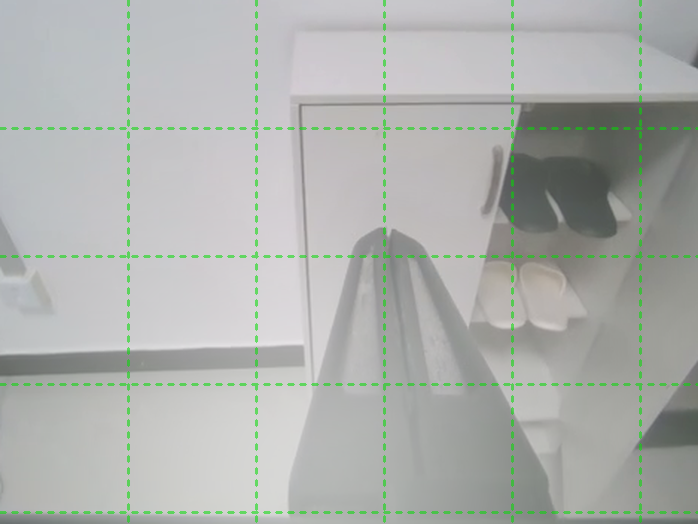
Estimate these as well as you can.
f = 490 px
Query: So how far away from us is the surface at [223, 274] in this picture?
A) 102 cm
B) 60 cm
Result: A) 102 cm
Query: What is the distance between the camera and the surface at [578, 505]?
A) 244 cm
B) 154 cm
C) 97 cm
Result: C) 97 cm
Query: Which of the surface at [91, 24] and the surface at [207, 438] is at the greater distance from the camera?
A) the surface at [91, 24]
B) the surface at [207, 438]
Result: B) the surface at [207, 438]
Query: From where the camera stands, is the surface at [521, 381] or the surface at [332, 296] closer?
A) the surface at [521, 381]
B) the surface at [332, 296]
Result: B) the surface at [332, 296]
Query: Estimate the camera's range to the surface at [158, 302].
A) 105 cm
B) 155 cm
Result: A) 105 cm
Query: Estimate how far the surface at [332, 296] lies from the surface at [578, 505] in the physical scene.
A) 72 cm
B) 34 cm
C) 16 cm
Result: A) 72 cm
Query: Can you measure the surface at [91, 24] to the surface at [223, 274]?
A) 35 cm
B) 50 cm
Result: B) 50 cm
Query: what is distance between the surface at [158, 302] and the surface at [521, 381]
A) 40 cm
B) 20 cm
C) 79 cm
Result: C) 79 cm
